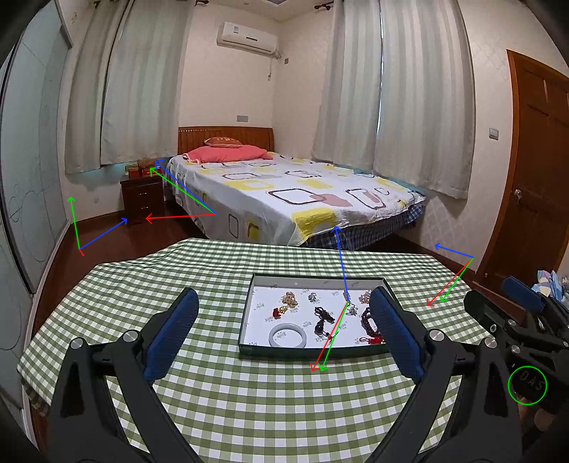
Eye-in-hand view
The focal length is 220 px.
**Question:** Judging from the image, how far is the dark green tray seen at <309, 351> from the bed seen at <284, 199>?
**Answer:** distance from the dark green tray seen at <309, 351> to the bed seen at <284, 199> is roughly 0.70 meters

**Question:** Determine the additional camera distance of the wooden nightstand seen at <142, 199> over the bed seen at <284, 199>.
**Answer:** Seen from the camera, the wooden nightstand seen at <142, 199> lies further off than the bed seen at <284, 199> by about 0.92 meters.

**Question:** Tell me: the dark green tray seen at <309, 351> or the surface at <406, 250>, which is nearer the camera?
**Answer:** Comparing the dark green tray seen at <309, 351> with the surface at <406, 250>, the nearer to the camera is the dark green tray seen at <309, 351>.

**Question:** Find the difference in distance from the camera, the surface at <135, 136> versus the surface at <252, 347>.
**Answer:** The additional distance from the camera to the surface at <135, 136>, beyond the surface at <252, 347>, is 1.45 meters.

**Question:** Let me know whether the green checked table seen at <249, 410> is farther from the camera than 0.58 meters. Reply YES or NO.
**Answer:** NO

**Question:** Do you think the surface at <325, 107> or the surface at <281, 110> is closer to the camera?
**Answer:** Between the surface at <325, 107> and the surface at <281, 110>, the one more in the foreground is the surface at <325, 107>.

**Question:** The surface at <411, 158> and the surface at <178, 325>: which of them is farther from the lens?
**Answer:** In this photo, of the surface at <411, 158> and the surface at <178, 325>, the more distant one is the surface at <411, 158>.

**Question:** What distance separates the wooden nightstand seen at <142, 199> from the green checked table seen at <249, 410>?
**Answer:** Between the wooden nightstand seen at <142, 199> and the green checked table seen at <249, 410>, the distance is 2.20 meters.

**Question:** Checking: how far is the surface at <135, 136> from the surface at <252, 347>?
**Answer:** The direct distance between the surface at <135, 136> and the surface at <252, 347> works out to 2.42 meters.

